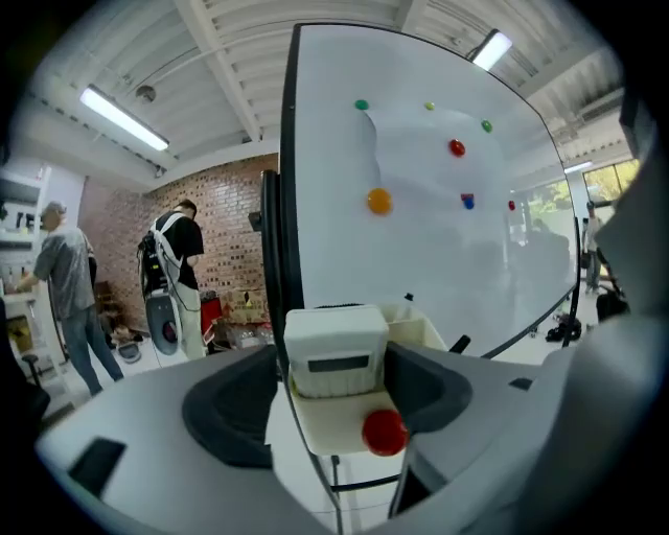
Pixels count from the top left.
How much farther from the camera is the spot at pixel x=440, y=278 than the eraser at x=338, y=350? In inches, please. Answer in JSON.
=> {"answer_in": 4.7}
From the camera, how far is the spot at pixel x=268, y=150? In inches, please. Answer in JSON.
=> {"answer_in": 72.1}
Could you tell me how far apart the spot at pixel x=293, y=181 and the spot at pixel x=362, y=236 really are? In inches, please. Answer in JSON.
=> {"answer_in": 4.1}
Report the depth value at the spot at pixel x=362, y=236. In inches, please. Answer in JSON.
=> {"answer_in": 7.1}
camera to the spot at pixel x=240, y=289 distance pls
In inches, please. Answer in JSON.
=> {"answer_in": 74.3}
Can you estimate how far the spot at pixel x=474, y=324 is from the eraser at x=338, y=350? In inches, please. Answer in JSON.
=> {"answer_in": 10.5}
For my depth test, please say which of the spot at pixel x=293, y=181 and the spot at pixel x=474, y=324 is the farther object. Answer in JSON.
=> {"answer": "spot at pixel x=474, y=324"}
